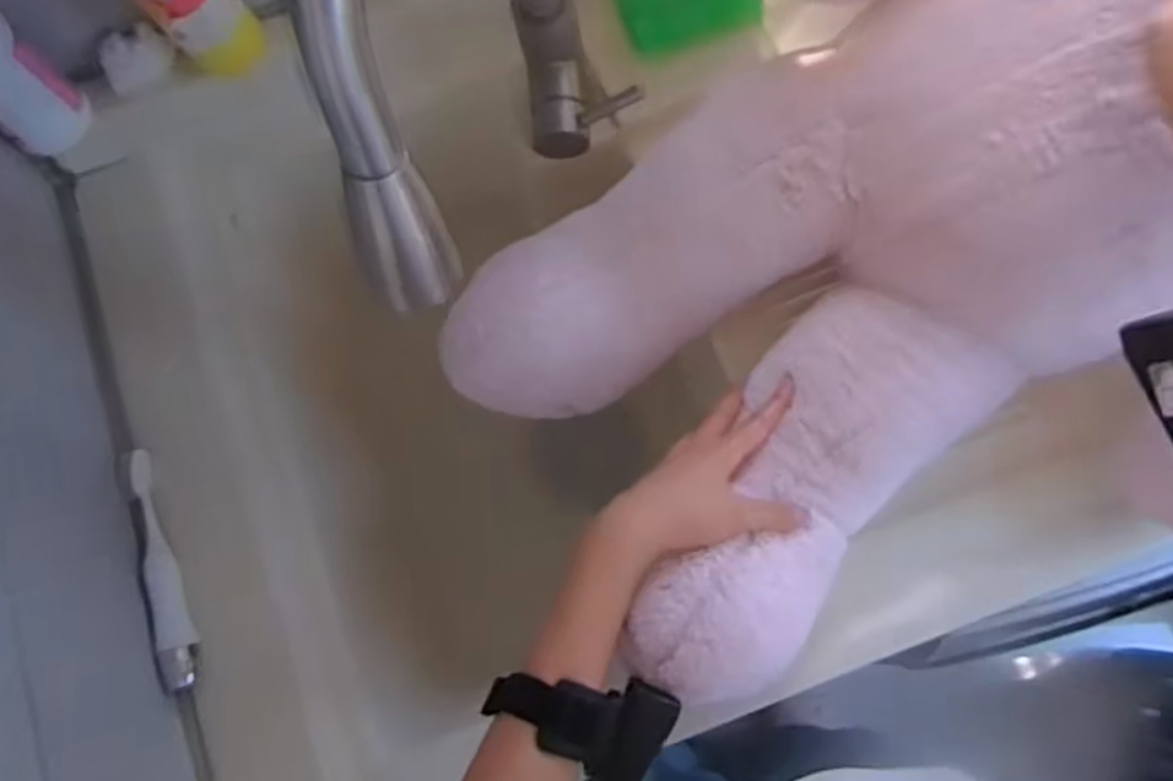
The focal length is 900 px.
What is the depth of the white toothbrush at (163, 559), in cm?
62.9
